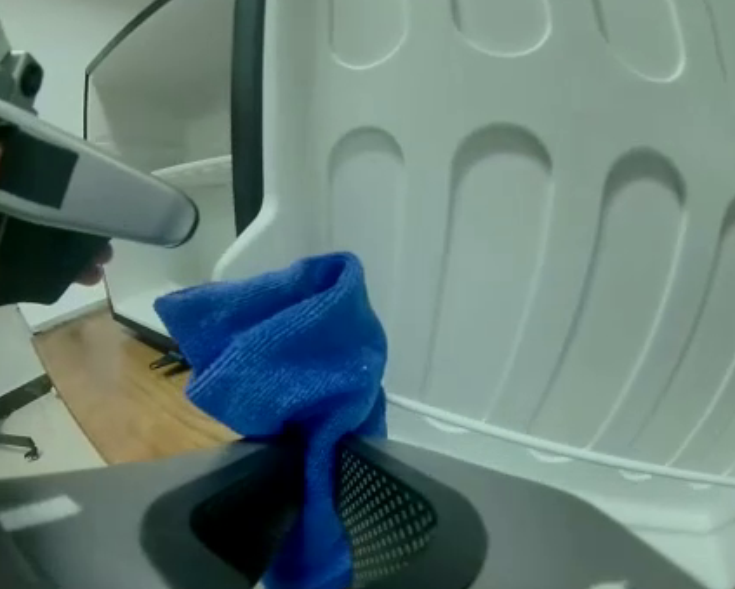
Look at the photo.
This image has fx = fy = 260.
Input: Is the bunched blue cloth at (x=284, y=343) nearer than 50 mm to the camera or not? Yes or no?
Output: no
